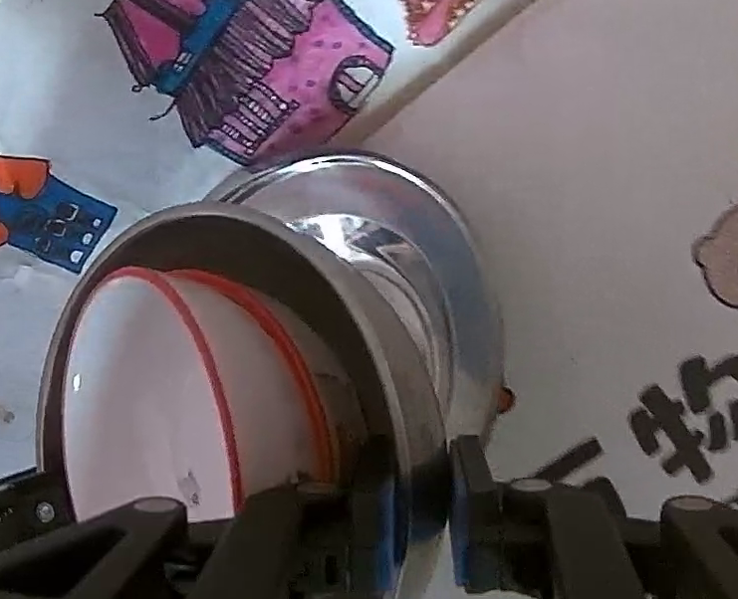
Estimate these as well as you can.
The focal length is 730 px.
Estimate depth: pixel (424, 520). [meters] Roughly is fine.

0.13m

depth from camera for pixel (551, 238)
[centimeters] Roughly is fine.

24cm

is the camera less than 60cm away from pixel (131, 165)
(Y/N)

Y

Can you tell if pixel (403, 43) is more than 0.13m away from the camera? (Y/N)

Y

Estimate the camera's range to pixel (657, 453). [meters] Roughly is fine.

0.20m

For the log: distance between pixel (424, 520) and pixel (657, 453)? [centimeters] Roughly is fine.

10cm

